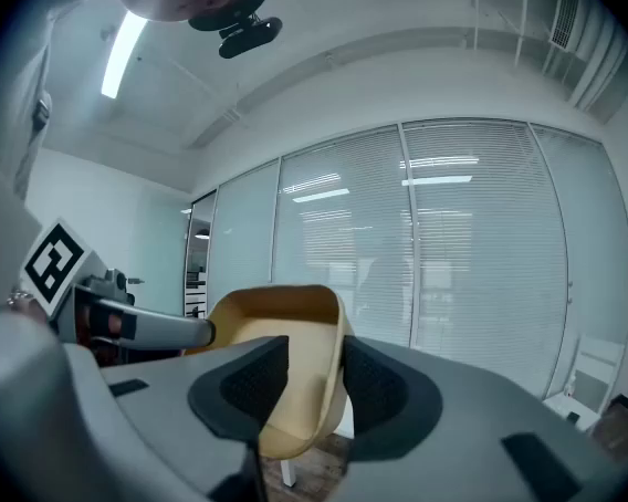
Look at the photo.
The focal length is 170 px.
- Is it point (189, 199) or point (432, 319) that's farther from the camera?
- point (189, 199)
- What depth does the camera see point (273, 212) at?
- 1.45 m
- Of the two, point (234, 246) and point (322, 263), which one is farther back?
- point (234, 246)
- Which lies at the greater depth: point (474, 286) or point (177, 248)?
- point (177, 248)
